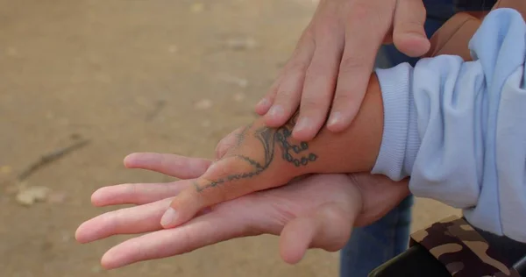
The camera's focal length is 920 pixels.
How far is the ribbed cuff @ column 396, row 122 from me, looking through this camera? 63.4cm.
